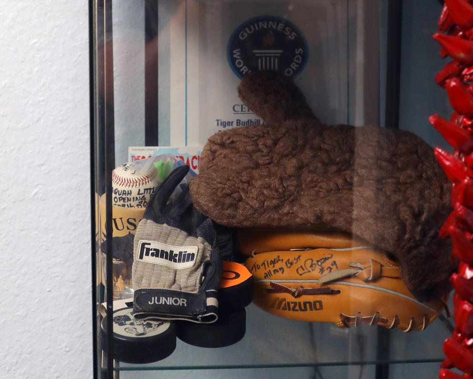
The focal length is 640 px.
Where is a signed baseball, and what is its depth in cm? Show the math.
Position in the image: (134, 184)
Edge pixels: (113, 204), (154, 164)
Apparent span = sqrt((154 - 113)^2 + (204 - 164)^2) = 57 px
Actual span ≈ 6.4 cm
Distance = focal length * actual span / apparent span = 640 * 6.4 / 57 = 71.9 cm
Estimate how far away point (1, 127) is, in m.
0.93
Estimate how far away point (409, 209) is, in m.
0.65
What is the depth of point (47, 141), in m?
0.93
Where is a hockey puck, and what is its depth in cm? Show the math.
Position in the image: (138, 338)
Edge pixels: (100, 329), (175, 345)
Apparent span = sqrt((175 - 100)^2 + (345 - 329)^2) = 77 px
Actual span ≈ 8.2 cm
Distance = focal length * actual span / apparent span = 640 * 8.2 / 77 = 68.2 cm
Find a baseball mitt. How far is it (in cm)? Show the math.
Position in the image: (331, 281)
Edge pixels: (241, 251), (447, 311)
Apparent span = sqrt((447 - 241)^2 + (311 - 251)^2) = 215 px
Actual span ≈ 23.2 cm
Distance = focal length * actual span / apparent span = 640 * 23.2 / 215 = 69.1 cm
